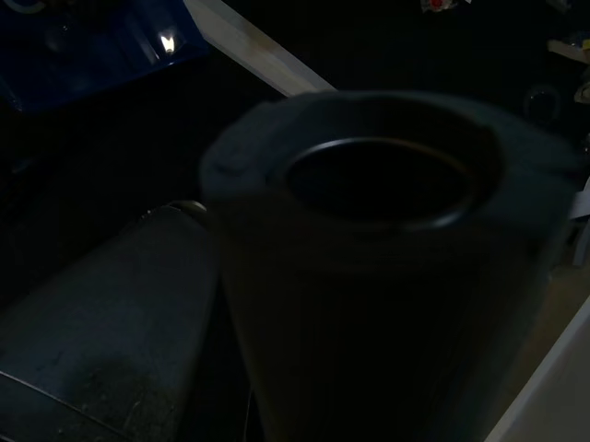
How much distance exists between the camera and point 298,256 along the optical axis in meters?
0.042

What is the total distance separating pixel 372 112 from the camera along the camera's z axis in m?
0.086

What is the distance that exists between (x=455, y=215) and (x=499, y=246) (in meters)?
0.024

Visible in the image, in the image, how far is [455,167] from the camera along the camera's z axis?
3.12 inches

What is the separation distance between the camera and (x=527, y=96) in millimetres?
681

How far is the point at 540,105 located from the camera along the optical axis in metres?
0.689

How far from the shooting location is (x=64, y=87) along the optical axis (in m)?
0.544

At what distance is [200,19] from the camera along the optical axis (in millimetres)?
565

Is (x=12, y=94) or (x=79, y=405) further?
(x=12, y=94)

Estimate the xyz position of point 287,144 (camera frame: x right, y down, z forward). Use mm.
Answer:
(-2, -16, 83)

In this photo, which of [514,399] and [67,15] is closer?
[67,15]

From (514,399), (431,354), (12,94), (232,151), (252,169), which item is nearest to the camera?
(431,354)

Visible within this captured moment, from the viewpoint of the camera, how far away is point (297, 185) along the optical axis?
7.5cm

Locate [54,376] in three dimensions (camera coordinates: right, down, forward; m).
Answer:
(-0.049, 0.032, 0.075)

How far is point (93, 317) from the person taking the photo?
9.3 centimetres

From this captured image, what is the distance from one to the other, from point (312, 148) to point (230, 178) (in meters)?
0.019

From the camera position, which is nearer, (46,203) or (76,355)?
(76,355)

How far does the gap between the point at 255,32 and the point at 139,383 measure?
59.5 cm

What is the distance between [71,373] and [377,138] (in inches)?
3.19

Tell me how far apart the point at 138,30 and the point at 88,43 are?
0.074m

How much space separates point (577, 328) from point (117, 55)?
0.874m

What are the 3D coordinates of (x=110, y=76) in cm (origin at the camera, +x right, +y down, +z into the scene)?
(-27.8, -21.1, 55.5)

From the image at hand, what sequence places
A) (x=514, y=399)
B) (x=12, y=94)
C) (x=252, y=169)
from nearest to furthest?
(x=252, y=169), (x=12, y=94), (x=514, y=399)
